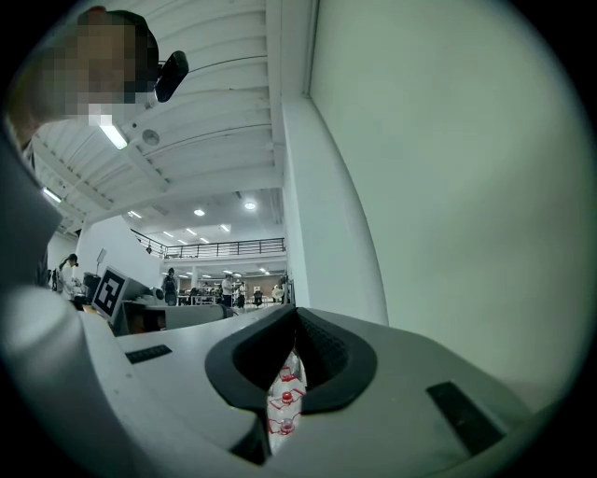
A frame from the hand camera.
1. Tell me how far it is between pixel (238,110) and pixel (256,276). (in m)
3.262
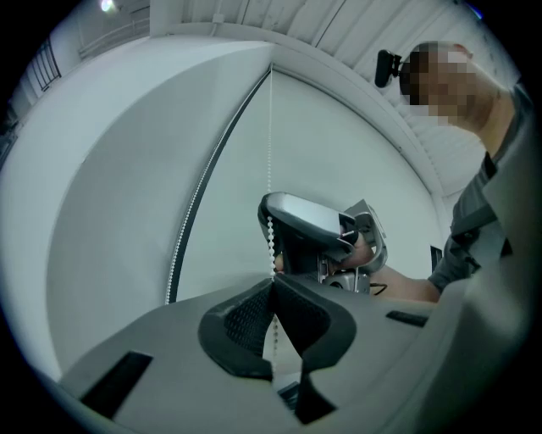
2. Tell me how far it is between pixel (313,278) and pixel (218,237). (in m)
0.180
